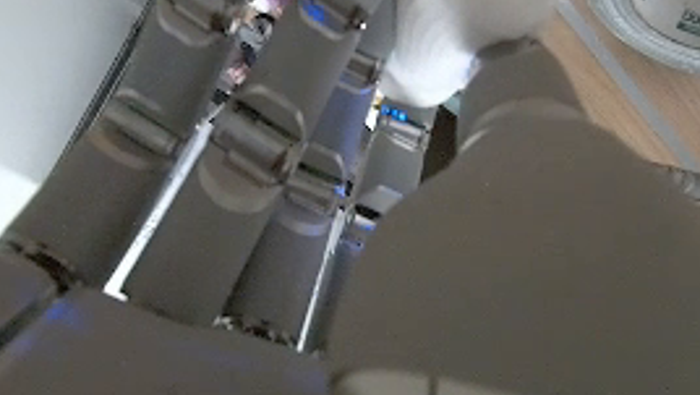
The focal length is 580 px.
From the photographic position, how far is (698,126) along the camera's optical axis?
537 millimetres

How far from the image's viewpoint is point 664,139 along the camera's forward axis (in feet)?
1.946

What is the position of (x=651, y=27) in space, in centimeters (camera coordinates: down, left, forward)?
(-9.7, -18.7, 35.8)

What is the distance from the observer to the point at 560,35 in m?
0.523

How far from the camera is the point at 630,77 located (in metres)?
0.520

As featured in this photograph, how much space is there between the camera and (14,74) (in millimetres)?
1988

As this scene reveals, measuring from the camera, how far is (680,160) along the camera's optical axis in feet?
2.029

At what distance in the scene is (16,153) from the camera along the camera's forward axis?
6.690 feet

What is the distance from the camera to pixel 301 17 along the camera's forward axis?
0.342 ft

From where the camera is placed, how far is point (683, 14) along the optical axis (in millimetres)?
358
